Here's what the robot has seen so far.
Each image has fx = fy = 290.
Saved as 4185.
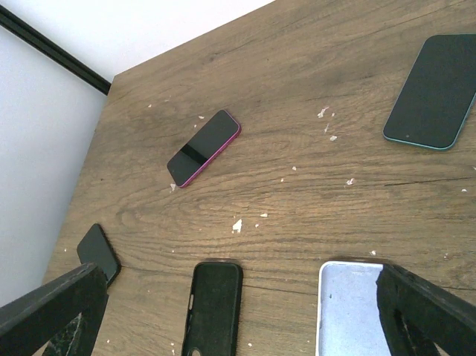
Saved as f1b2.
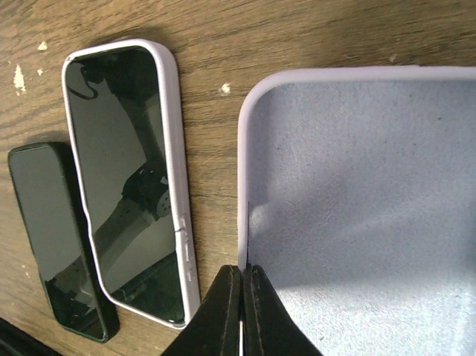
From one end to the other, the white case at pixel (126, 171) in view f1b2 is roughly 15.2 centimetres.
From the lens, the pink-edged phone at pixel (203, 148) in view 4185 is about 49.6 centimetres away.
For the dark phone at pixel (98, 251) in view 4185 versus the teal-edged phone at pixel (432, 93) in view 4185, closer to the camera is the teal-edged phone.
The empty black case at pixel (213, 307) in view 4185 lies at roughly 37.6 centimetres from the camera.
